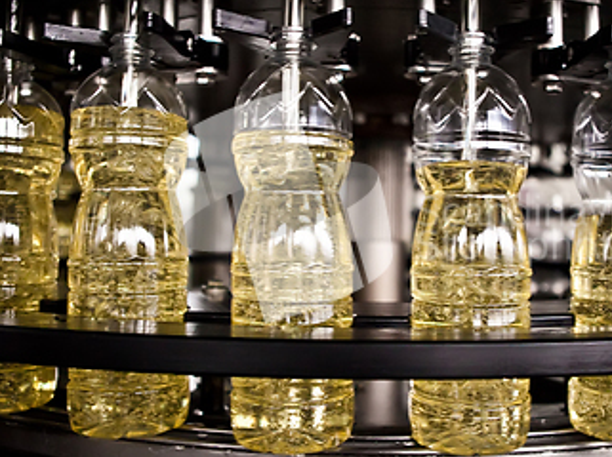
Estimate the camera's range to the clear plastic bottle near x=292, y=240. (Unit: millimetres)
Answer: 631
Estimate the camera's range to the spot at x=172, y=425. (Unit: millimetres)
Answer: 651
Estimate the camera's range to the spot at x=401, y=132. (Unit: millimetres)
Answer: 799
